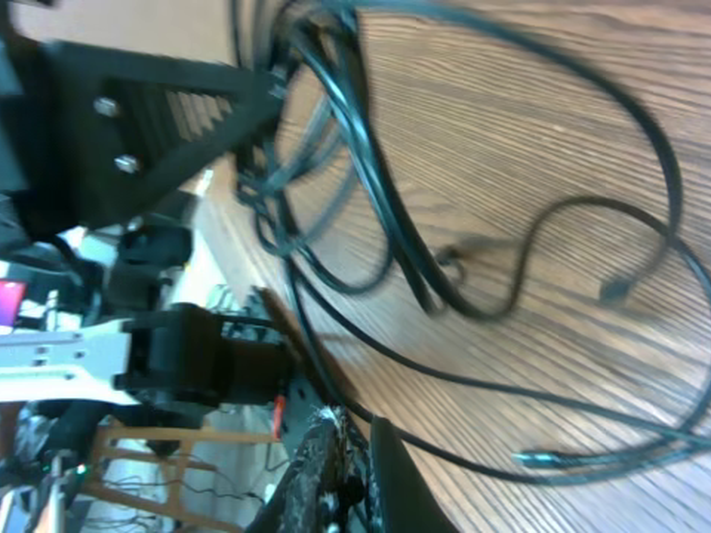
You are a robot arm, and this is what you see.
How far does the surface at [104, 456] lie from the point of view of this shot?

Around 1837 mm.

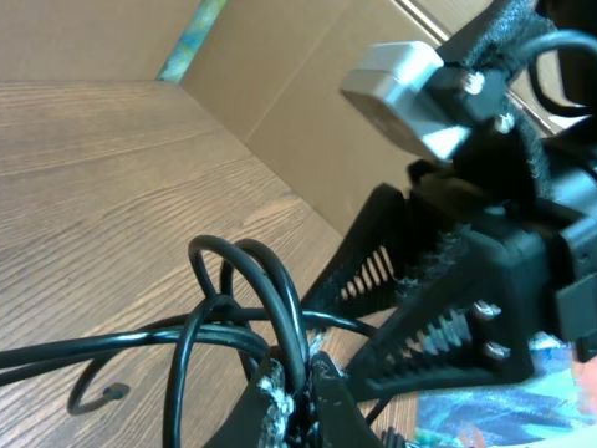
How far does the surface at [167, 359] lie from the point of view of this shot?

Around 443 mm.

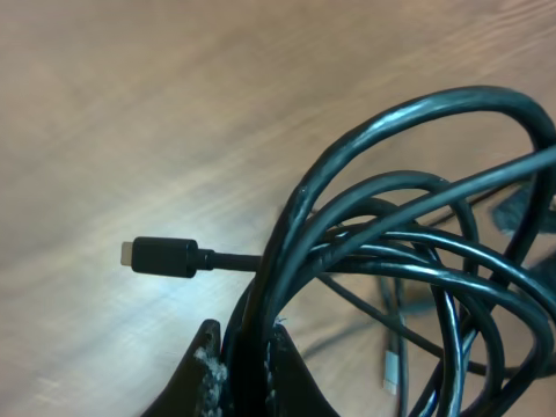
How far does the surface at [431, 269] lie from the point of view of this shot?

Around 104 mm.

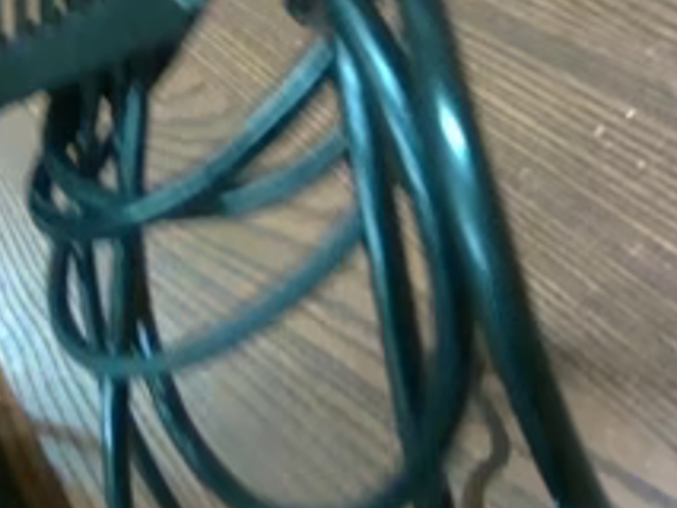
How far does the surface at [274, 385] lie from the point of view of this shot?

Around 412 mm.

